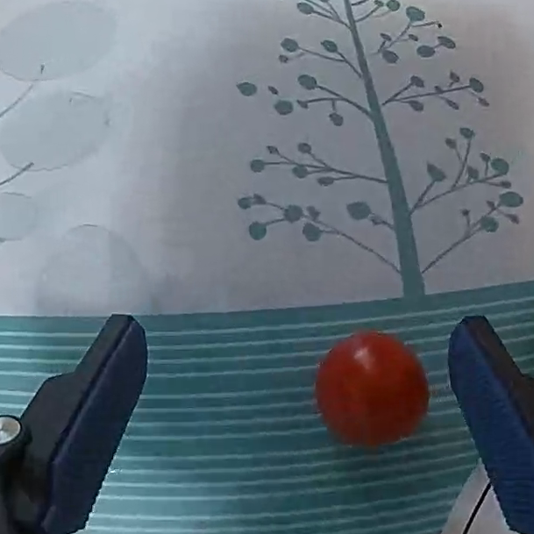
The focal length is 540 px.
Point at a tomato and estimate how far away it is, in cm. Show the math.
Position in the image: (369, 390)
Edges: (320, 415), (421, 364)
Size in the image = √((421 − 320)² + (415 − 364)²) = 113 px
Actual size ≈ 2.5 cm
Distance = focal length × actual size / size in the image = 540 × 2.5 / 113 = 11.9 cm
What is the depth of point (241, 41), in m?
0.168
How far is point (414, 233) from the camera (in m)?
0.148
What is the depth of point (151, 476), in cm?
12.1
